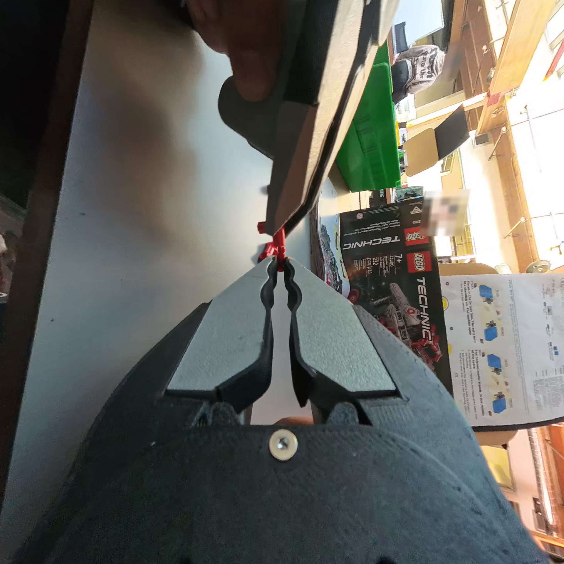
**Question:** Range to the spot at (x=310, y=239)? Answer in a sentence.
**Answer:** It's 29.7cm away.

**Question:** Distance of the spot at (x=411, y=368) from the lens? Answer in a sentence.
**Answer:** The camera is 7.1cm from the spot at (x=411, y=368).

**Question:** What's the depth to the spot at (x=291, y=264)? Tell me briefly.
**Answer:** Roughly 12.4cm.

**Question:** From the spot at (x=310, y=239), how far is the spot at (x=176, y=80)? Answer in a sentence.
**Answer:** My estimate is 19.9cm.

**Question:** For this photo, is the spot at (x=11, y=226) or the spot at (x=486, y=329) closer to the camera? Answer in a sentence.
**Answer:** I'd say the spot at (x=11, y=226).

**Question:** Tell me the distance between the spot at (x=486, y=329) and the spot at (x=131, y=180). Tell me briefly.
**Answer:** Somewhere around 59.3cm.

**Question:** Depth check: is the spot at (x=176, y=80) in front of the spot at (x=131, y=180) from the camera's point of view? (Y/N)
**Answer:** N

